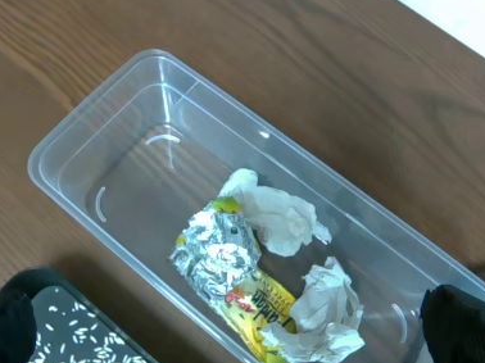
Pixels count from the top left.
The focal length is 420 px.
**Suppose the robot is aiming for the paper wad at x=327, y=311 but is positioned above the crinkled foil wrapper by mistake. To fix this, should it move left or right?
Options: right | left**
right

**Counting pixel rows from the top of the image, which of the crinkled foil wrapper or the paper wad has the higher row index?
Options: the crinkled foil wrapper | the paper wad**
the paper wad

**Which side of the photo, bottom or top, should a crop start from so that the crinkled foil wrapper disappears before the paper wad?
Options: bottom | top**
top

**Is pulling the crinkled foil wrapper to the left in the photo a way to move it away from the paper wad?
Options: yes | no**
yes

